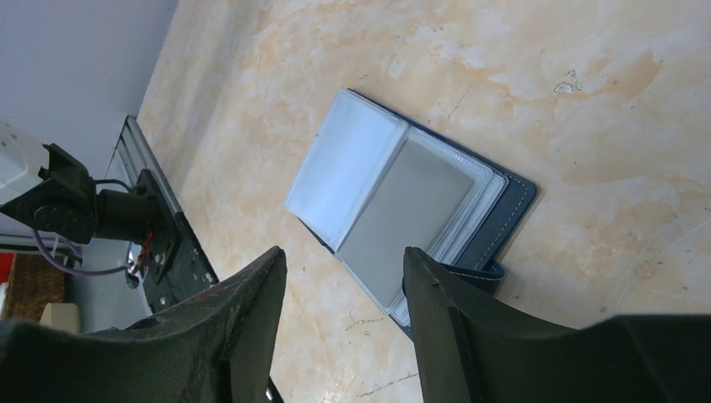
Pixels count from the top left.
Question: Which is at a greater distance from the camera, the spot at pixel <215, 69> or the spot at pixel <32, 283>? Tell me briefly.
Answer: The spot at pixel <32, 283> is farther.

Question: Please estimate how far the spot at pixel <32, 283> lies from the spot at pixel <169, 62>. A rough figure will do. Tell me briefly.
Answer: Somewhere around 505 millimetres.

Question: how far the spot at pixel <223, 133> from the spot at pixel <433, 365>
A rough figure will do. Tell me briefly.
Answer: Approximately 370 millimetres.

